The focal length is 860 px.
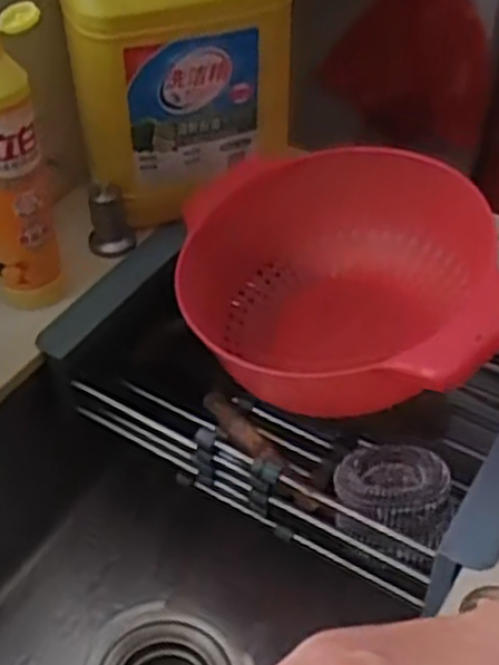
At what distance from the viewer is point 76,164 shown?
76.8 cm

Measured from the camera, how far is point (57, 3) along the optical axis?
2.180ft

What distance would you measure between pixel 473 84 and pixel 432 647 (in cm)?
108.2

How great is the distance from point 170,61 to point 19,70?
129 mm

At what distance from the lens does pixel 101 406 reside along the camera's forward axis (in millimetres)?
694

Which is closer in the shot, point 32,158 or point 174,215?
point 32,158

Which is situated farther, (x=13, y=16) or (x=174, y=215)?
(x=174, y=215)

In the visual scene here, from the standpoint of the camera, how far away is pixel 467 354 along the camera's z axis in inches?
21.30

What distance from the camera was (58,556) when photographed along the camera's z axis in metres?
0.76

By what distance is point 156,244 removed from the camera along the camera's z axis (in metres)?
0.78

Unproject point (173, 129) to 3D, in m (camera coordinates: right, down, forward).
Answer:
(-0.062, -0.166, 0.697)

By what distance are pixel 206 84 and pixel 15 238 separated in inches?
7.69

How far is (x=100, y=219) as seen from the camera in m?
0.75

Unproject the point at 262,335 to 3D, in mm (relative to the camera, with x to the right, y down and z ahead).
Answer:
(10, 3, 713)

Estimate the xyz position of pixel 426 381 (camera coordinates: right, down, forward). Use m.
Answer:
(0.111, 0.031, 0.547)

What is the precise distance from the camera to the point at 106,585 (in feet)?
2.48

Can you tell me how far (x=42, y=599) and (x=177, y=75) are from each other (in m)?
0.46

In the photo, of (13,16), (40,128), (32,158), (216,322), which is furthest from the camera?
(40,128)

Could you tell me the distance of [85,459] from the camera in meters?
0.76

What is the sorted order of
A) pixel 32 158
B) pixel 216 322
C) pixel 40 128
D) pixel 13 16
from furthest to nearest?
pixel 40 128
pixel 216 322
pixel 32 158
pixel 13 16

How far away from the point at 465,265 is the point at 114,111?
30.1 cm

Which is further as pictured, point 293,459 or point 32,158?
point 293,459
